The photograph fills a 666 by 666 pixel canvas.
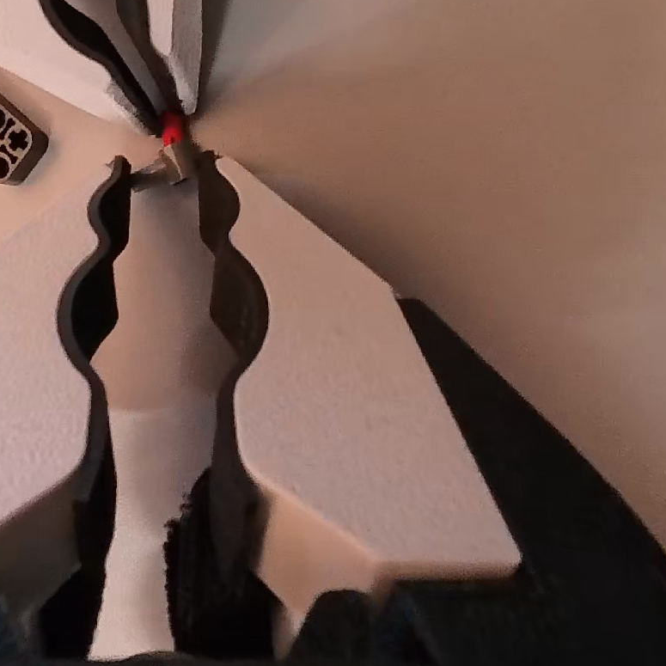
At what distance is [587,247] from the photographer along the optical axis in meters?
0.148

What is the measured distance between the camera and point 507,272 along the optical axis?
150 mm

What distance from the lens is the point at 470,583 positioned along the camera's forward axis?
70mm

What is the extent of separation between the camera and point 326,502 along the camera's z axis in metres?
0.073

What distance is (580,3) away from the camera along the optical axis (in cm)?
14.1

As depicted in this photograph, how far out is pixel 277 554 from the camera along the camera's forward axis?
0.244 ft

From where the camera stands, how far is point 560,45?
5.60 inches
